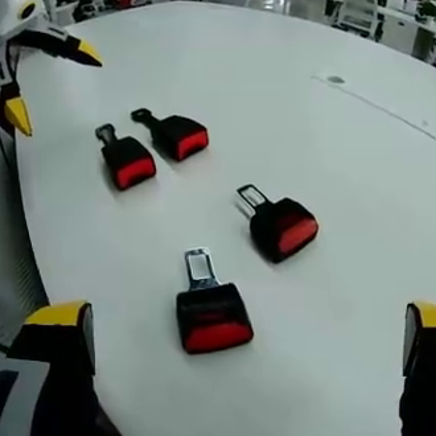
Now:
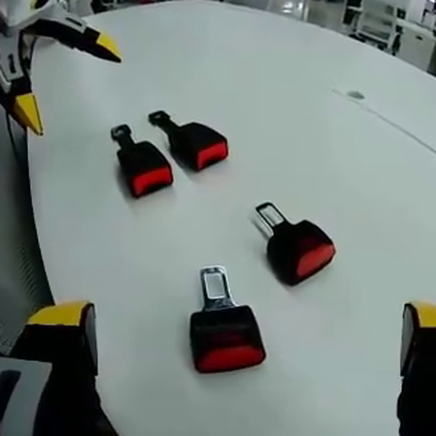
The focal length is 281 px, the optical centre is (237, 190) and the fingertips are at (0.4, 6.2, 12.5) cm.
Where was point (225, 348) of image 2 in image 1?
[211, 325]
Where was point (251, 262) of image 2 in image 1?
[236, 242]
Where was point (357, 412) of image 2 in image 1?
[353, 389]
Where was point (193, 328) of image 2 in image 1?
[179, 308]
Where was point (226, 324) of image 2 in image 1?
[212, 302]
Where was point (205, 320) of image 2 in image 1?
[191, 299]
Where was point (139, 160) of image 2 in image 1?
[123, 155]
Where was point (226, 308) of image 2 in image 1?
[211, 287]
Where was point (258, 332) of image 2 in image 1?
[244, 309]
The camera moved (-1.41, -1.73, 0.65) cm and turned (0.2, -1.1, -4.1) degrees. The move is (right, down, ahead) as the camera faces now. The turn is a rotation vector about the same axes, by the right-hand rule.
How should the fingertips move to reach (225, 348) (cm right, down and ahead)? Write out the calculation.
Match in image 1: (211, 325)
Lens distortion: too large to triangulate
Estimated depth ≈ 18.2 cm
Right of the camera ≈ -0.9 cm
Down from the camera ≈ 11.5 cm
Offset = (right, down, depth) - fingertips = (-0.9, 11.5, 18.2) - (0.4, 6.2, 12.5) = (-1.3, 5.3, 5.7) cm
Between the fingers? no
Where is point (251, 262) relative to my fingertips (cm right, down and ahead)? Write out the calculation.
Match in image 1: (236, 242)
Lens distortion: small
Corrected for the turn = (236, 242) rotated by (-0.2, 1.1, 4.1) degrees = (238, 243)
Disparity in y = 243 - 262 = -19 px
Pixels from centre = 243 - 190 = 53 px
Depth = (focal length * move down - pixels from centre * move ahead) / disparity = (281 * (-1.73) - 53 * 0.65) / (-19) = (-486.13 - 34.45) / (-19) = -520.58 / (-19) = 27.4 cm
Right of the camera = (x - centre x) * depth / focal length = (251 - 237) * 27.4 / 281 = 1.4 cm
Down from the camera = (y - centre y) * depth / focal length = (262 - 190) * 27.4 / 281 = 7.0 cm
Offset = (right, down, depth) - fingertips = (1.4, 7.0, 27.4) - (0.4, 6.2, 12.5) = (1.0, 0.8, 14.9) cm
Between the fingers? no
